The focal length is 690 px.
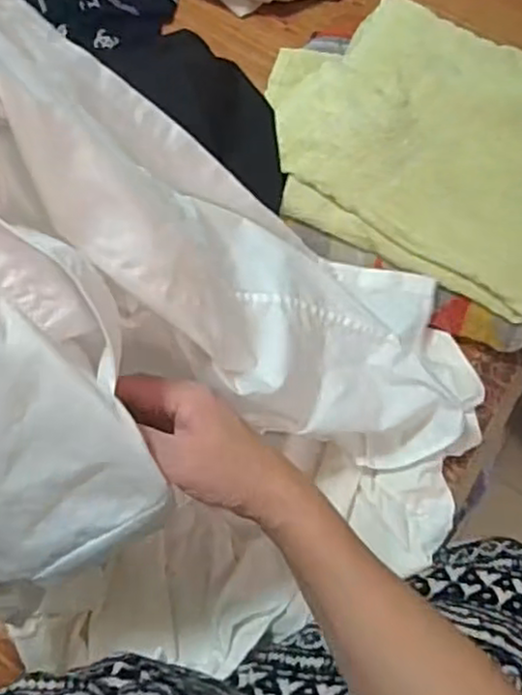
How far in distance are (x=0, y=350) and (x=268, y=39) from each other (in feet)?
2.236

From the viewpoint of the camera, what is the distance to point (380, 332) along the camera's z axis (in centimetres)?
62.4

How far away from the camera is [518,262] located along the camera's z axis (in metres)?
0.696

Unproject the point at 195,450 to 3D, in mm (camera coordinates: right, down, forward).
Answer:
(-40, 59, 422)

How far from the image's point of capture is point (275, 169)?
0.695 m

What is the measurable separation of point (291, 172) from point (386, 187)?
0.320 feet

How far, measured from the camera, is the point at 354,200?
2.254ft

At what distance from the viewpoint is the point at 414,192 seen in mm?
698

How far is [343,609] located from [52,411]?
0.201m

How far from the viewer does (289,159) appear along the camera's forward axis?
69.6cm

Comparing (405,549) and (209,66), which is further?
(209,66)

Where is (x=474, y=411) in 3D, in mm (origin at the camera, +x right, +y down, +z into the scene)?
(212, 58, 718)

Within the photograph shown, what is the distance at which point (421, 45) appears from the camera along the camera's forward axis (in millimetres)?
742

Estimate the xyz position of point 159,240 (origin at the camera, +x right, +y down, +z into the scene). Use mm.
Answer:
(-60, -65, 397)

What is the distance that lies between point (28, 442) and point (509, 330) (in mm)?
499

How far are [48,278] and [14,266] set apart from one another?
2.0 cm

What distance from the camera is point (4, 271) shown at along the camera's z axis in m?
0.345

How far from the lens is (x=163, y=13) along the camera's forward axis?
2.811 feet

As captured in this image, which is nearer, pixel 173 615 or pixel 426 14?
pixel 173 615

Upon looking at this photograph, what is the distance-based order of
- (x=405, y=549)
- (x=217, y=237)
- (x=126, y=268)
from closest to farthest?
1. (x=126, y=268)
2. (x=217, y=237)
3. (x=405, y=549)

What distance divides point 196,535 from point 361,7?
713 mm

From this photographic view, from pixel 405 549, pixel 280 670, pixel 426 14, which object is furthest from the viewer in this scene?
pixel 426 14

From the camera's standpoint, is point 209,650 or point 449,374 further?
point 449,374
